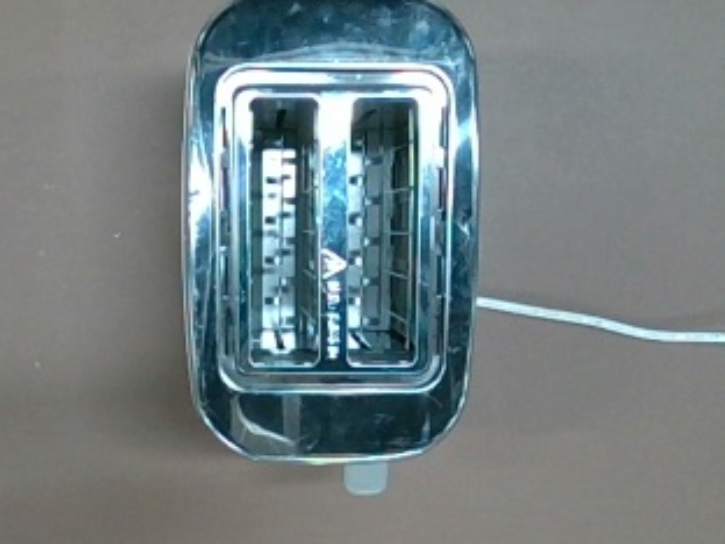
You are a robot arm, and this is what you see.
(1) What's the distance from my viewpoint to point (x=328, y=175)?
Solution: I'd say 47.8 cm.
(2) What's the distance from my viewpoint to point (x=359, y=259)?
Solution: I'd say 50.9 cm.
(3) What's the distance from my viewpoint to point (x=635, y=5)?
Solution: I'd say 67.0 cm.
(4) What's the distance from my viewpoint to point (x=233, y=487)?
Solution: I'd say 65.2 cm.
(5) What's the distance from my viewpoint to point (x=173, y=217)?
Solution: I'd say 63.7 cm.
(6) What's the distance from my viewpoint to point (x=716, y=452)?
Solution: I'd say 69.3 cm.
